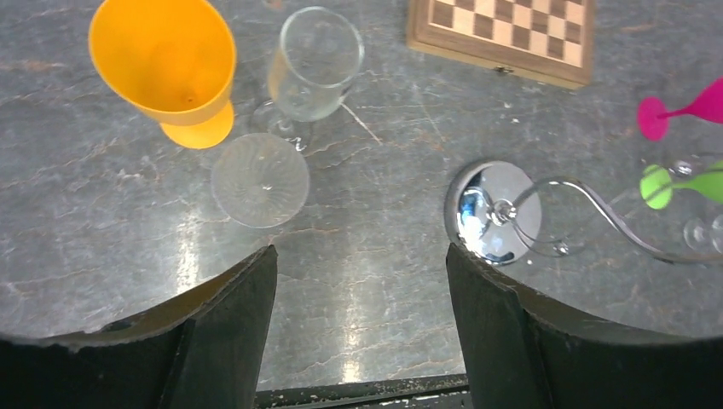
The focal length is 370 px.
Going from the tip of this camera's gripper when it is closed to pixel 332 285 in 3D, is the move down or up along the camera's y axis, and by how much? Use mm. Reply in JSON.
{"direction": "down", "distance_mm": 75}

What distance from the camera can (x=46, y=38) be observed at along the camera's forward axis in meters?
0.348

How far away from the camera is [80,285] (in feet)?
1.156

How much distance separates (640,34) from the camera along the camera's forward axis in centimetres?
61.5

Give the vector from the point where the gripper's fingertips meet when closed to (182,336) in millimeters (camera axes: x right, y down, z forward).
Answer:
(-34, 7, -77)

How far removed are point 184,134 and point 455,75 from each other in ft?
1.127

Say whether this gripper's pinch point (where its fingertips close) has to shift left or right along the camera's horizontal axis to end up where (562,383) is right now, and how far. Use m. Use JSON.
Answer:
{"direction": "right", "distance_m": 0.036}

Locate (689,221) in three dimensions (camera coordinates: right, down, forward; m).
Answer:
(0.567, 0.028, 0.645)

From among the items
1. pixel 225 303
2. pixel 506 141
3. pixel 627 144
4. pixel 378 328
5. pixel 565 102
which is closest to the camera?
pixel 225 303

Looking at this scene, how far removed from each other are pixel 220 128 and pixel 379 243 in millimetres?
224

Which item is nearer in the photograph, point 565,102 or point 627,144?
point 565,102

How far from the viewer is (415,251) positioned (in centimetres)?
46.9

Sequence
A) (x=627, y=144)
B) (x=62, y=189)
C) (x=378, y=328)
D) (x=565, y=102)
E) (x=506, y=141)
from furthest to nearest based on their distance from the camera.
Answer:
(x=627, y=144)
(x=565, y=102)
(x=506, y=141)
(x=378, y=328)
(x=62, y=189)

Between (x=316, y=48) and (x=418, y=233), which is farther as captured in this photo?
(x=418, y=233)

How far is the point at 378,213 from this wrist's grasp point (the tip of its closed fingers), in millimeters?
305

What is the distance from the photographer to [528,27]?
0.506 m

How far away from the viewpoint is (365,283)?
0.447 metres

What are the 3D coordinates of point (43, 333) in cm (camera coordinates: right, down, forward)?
(-30.4, 11.9, 34.2)

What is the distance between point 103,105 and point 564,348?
43.8 centimetres

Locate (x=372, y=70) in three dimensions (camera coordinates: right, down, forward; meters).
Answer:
(0.006, -0.168, 0.455)

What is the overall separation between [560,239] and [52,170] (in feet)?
2.054

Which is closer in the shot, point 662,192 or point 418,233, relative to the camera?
point 418,233

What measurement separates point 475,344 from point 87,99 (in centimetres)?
41.9

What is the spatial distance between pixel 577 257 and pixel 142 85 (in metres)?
0.588

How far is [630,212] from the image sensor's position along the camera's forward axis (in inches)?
23.53

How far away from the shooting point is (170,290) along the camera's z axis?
0.378m

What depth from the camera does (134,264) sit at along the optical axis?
1.206 feet
